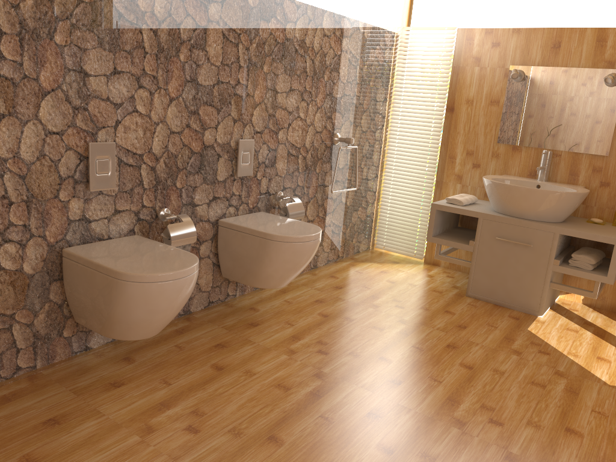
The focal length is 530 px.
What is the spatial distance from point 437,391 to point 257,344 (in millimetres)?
871

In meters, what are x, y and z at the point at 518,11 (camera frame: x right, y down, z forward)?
(1.45, -1.51, 3.68)

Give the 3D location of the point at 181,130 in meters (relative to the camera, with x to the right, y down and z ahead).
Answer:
(-0.60, -0.48, 2.53)

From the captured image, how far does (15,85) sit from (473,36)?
9.81 ft

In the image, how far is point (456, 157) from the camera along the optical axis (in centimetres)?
393

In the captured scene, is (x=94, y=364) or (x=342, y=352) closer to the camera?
(x=94, y=364)

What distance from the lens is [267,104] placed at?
2.99 m

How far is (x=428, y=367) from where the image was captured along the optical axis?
8.24ft

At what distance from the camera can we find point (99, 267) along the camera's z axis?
2013 millimetres

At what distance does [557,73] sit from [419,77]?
0.98 meters

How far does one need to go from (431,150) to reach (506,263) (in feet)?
3.69

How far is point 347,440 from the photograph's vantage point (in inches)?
75.7

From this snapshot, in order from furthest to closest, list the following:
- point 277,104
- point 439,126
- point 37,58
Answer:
point 439,126
point 277,104
point 37,58

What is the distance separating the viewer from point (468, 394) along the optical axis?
7.57ft

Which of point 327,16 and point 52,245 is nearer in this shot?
point 52,245

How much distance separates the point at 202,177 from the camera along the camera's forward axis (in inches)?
106

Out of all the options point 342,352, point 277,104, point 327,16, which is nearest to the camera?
point 342,352

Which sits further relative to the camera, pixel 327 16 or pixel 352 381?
pixel 327 16

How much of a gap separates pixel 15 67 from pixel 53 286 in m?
0.85

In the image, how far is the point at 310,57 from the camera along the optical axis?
3221 millimetres

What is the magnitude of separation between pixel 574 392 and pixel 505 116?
1992mm

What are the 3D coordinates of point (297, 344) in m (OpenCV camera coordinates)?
(-0.05, 0.56, 2.64)

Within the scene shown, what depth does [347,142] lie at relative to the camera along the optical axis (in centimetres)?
357
